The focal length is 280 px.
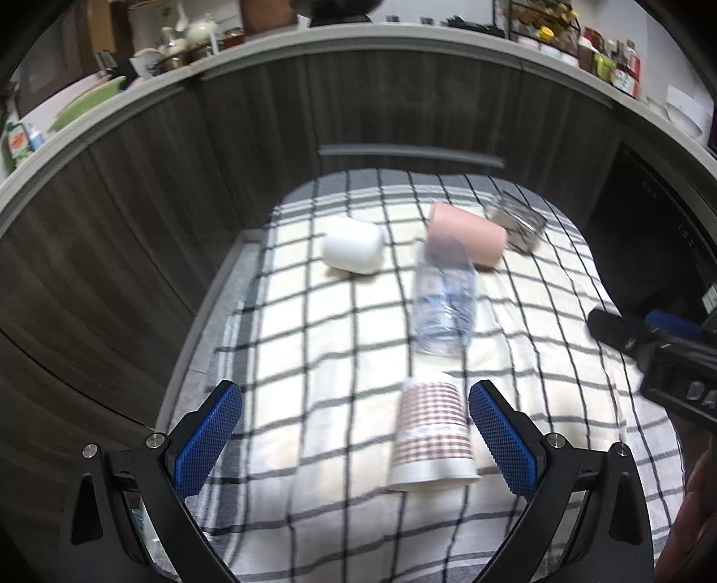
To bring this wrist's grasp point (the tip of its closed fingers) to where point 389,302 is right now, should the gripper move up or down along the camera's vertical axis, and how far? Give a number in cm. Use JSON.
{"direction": "up", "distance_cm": 3.7}

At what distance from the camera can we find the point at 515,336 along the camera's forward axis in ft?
0.944

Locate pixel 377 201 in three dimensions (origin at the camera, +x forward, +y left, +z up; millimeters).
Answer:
(462, -40, 182)

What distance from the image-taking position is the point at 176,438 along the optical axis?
0.216ft

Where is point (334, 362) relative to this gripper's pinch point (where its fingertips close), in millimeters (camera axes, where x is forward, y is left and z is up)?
(156, 22, -26)

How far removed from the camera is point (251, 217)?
3.346 feet

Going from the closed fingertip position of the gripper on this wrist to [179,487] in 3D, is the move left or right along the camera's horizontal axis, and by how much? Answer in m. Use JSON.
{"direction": "left", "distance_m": 0.050}

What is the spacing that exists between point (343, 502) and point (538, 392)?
23.2cm

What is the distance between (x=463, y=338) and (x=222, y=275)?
958 millimetres

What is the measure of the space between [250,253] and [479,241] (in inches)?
39.77

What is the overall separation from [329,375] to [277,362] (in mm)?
61

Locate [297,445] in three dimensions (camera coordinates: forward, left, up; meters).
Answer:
(0.235, 0.055, -0.135)

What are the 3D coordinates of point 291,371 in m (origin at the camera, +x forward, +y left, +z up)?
(0.283, 0.067, -0.071)

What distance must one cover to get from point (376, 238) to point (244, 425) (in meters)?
0.254

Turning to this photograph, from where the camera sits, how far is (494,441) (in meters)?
0.082

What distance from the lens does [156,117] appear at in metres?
0.469

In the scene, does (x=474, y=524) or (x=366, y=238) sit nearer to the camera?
(x=474, y=524)

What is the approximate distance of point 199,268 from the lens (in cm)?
82.3

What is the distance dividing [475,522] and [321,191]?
55.2 cm

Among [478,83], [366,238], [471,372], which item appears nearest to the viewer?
[471,372]

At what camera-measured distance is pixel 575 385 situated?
0.790 feet

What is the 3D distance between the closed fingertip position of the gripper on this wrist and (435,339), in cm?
15.3

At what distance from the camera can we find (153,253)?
0.597m

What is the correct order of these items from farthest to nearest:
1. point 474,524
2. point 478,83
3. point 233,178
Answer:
point 233,178
point 478,83
point 474,524

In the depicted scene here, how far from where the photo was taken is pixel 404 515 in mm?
189

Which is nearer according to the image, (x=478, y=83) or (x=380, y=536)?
(x=380, y=536)

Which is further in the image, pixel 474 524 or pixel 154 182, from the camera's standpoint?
pixel 154 182
